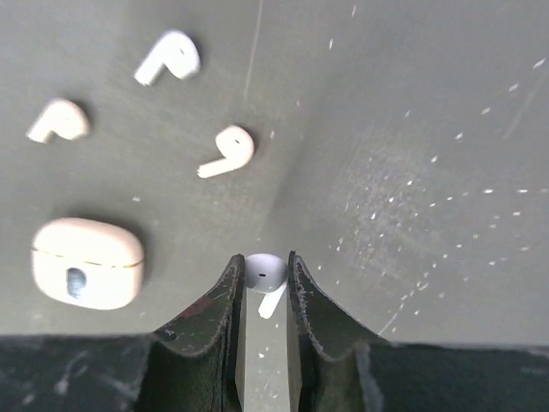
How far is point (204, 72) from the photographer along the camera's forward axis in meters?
0.176

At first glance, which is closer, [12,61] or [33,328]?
[12,61]

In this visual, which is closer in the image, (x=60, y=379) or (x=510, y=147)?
(x=60, y=379)

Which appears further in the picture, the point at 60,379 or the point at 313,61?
the point at 313,61

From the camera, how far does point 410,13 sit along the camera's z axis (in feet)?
0.533

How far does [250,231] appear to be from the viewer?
0.639ft

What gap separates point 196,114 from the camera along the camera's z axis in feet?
0.596

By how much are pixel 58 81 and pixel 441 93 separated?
181 mm

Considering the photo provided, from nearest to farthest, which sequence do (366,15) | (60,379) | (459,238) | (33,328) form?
1. (60,379)
2. (366,15)
3. (459,238)
4. (33,328)

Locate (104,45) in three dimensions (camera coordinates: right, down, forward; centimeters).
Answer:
(-8.0, -7.5, 17.7)

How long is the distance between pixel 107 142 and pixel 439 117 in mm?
161

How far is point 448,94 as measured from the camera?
170 millimetres

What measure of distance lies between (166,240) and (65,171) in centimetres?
6.3

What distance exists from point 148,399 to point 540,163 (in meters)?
0.199

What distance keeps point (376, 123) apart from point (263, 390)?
0.538 feet

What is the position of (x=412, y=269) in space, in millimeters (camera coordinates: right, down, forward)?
(71, 33, 192)

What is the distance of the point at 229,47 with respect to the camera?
0.566ft

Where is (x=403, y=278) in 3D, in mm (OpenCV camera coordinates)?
(67, 38, 194)

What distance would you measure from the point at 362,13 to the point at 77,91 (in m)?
0.139

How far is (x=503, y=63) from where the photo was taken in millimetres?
164

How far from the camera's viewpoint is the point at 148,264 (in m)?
0.205

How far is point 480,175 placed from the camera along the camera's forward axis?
6.98 inches

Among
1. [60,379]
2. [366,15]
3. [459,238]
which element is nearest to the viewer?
[60,379]
